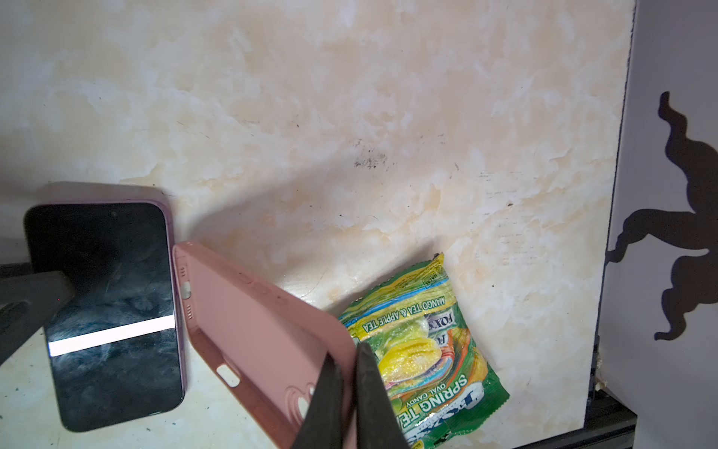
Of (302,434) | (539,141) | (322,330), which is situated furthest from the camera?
(539,141)

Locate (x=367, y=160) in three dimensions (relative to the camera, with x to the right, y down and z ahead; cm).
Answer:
(1.5, -3.9, 19.9)

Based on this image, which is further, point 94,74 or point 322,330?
point 94,74

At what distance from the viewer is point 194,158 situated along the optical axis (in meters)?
0.174

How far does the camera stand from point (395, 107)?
0.651ft

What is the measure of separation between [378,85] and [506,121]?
121 millimetres

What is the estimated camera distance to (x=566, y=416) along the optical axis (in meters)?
0.285

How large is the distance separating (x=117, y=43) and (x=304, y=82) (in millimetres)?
115

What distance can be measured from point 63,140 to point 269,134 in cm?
12.5

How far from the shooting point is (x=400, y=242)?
21.4 centimetres

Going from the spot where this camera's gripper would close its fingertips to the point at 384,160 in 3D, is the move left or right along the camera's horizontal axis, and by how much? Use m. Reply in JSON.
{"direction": "right", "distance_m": 0.030}

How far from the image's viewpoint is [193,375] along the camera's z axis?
7.62 inches

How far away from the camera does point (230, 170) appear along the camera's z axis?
180mm

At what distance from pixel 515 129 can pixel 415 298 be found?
0.166 metres

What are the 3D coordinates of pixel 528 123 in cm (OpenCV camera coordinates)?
(16.2, -7.5, 22.6)

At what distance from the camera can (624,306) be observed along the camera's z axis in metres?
0.313

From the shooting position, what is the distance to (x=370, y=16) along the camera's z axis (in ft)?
0.611

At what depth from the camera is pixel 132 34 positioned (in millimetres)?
157

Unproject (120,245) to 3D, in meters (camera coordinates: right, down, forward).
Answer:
(-0.150, 0.020, 0.165)

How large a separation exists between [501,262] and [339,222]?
0.530 feet

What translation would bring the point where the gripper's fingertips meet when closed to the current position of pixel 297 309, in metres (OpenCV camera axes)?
(-0.019, -0.015, 0.006)

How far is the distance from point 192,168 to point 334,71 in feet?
0.395

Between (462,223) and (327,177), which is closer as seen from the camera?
(327,177)

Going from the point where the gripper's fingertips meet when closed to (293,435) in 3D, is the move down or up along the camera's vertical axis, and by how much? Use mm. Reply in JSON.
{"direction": "down", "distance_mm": 51}

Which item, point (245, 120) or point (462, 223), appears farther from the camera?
point (462, 223)

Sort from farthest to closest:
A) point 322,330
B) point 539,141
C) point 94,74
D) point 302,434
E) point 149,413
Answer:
point 539,141 → point 149,413 → point 94,74 → point 322,330 → point 302,434

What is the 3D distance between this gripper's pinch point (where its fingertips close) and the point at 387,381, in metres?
0.131
